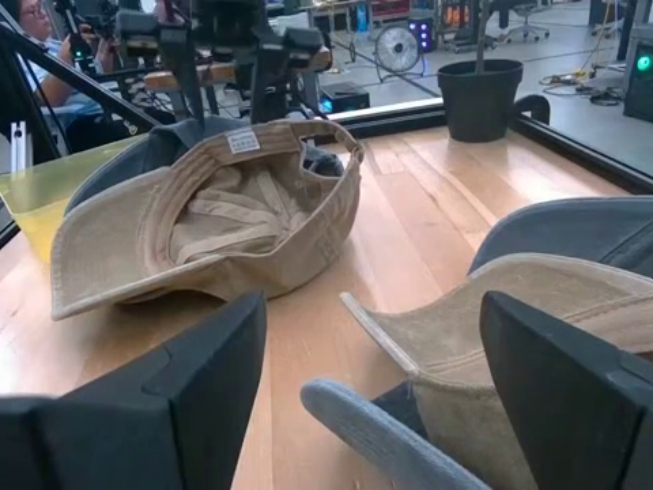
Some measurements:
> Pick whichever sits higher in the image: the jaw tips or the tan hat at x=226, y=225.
The tan hat at x=226, y=225.
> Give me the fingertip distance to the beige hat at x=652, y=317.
18.1 cm.
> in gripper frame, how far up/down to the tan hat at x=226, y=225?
7.2 cm down.
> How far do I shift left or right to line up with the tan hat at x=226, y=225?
10.9 cm left.
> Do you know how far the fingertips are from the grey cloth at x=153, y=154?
40.9 cm.
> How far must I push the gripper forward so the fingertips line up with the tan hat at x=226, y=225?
28.8 cm.
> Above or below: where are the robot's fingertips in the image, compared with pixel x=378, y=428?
Above.
